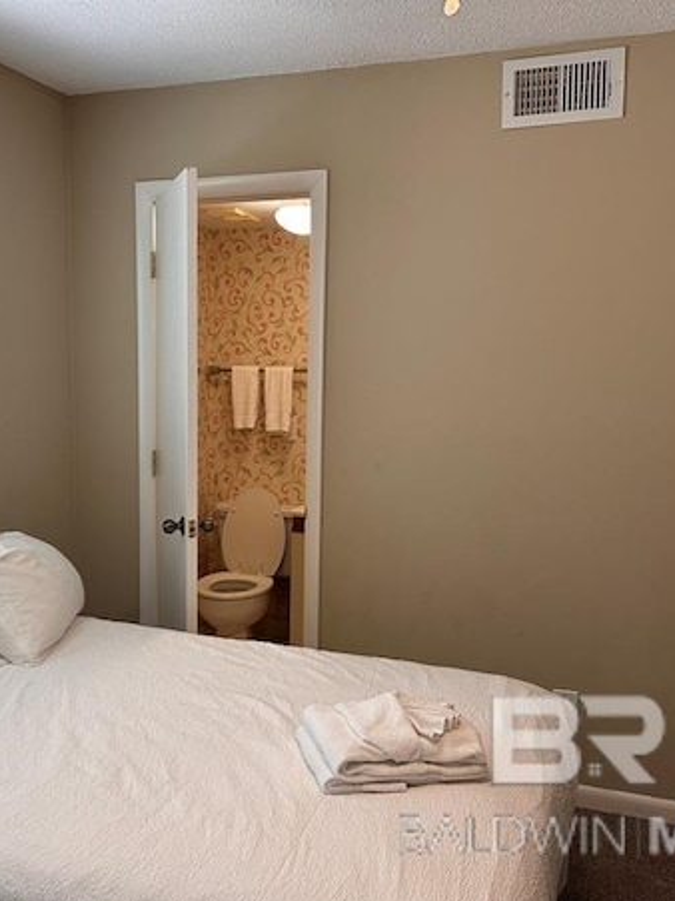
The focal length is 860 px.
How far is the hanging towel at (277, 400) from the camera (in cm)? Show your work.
Opposite edges: (278, 365), (278, 434)
Actual size ≈ 37.4 cm
Apparent size = 434 − 365 = 69 px
Depth = focal length × actual size ÷ apparent size = 860 × 37.4 ÷ 69 = 466.1 cm
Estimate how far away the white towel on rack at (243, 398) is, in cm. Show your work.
Opposite edges: (245, 365), (245, 430)
Actual size ≈ 35.3 cm
Apparent size = 430 − 365 = 65 px
Depth = focal length × actual size ÷ apparent size = 860 × 35.3 ÷ 65 = 467.0 cm
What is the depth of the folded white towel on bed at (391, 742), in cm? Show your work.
Opposite edges: (300, 751), (478, 733)
Actual size ≈ 37.0 cm
Apparent size = √((478 − 300)² + (751 − 733)²) = 179 px
Depth = focal length × actual size ÷ apparent size = 860 × 37.0 ÷ 179 = 177.8 cm
